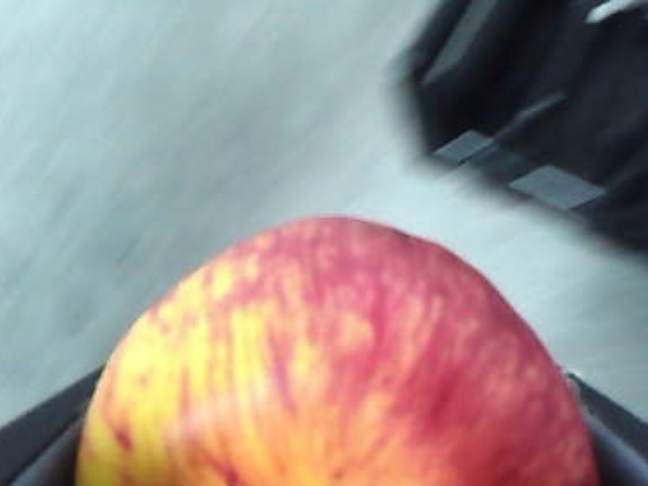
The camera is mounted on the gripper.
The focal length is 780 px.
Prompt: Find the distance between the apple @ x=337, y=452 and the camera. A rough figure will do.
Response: about 8 centimetres

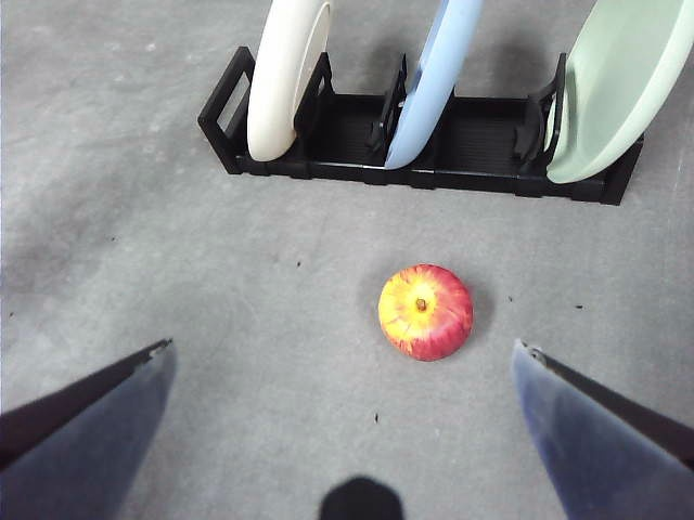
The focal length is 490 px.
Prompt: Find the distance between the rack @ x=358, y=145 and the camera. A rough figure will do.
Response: about 53 centimetres

